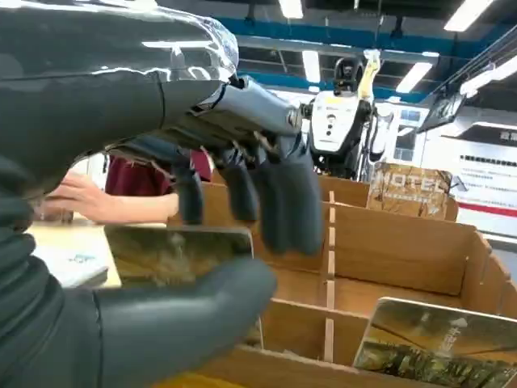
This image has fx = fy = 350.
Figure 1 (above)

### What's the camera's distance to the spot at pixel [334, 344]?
Somewhere near 5.1 in.

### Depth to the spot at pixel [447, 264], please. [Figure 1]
Depth: 7.7 in.

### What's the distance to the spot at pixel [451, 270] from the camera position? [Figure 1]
7.7 in or so.

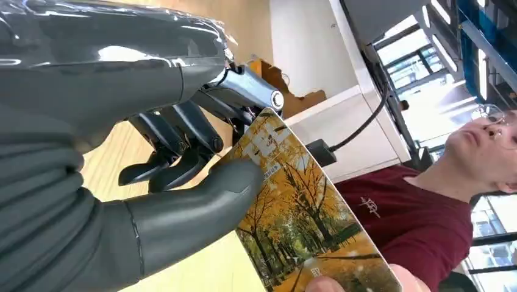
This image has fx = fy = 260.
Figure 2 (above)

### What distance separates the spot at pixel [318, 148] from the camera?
12.3 in or so.

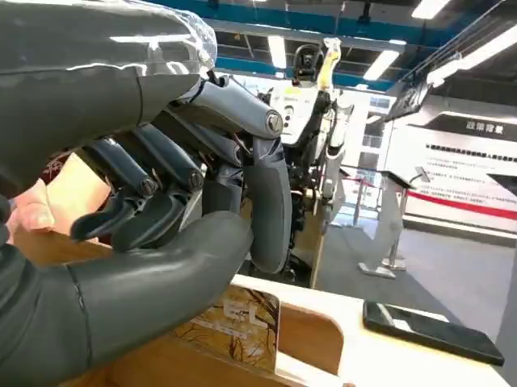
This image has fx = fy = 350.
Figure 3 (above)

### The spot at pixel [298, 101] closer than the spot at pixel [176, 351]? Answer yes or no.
no

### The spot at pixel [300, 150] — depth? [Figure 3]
77.2 in or so.

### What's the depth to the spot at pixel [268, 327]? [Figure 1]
Its depth is about 5.3 in.

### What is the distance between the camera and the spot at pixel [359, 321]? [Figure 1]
About 5.0 in.

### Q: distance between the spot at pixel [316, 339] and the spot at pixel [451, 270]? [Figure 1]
Straight line: 4.4 in.

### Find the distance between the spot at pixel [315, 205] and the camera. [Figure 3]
83.7 in or so.

